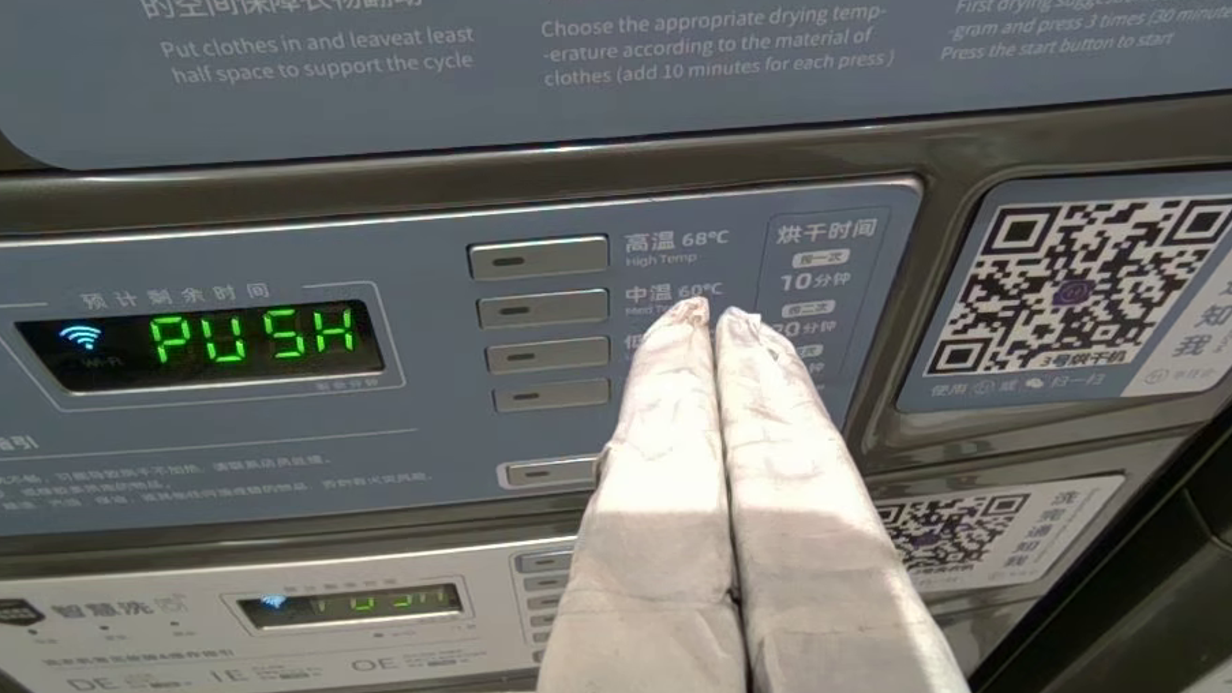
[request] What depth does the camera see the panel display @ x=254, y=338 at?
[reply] 0.190 metres
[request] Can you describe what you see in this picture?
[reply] Two pale gripper fingers reach toward the control panel of a dryer, which has silver buttons, a lit display and QR code stickers, with another machine's panel below it.
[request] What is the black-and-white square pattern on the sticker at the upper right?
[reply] A QR code
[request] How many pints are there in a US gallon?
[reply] 8 pints
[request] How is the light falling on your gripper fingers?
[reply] Bright light falls on the front part of the fingers, while the part nearer the camera is in shade.
